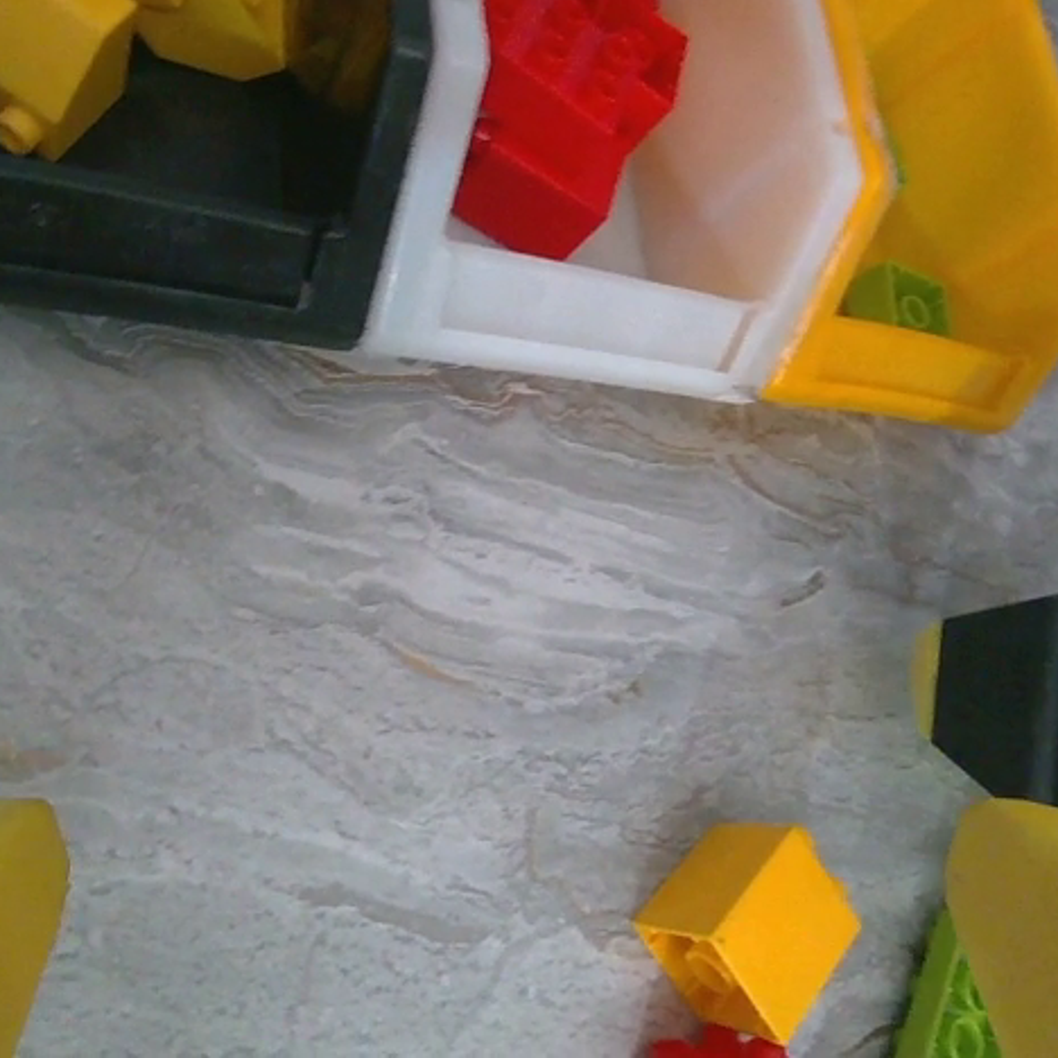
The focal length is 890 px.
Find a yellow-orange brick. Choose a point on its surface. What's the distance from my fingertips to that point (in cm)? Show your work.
Where the fingertips would meet: at (505, 850), depth ~ 9.3 cm
Yellow-orange brick: at (751, 930), depth ~ 20.7 cm
Ahead = object depth - fingertip depth = 20.7 - 9.3 = 11.4 cm
Right of the fingertips ~ 5.9 cm
Down from the fingertips ~ 6.2 cm
Straight-line distance = sqrt(ahead**2 + right**2 + down**2) = sqrt(11.4**2 + 5.9**2 + 6.2**2) = 14.3 cm
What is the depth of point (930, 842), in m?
0.284
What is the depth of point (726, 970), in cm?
20.8
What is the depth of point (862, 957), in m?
0.259
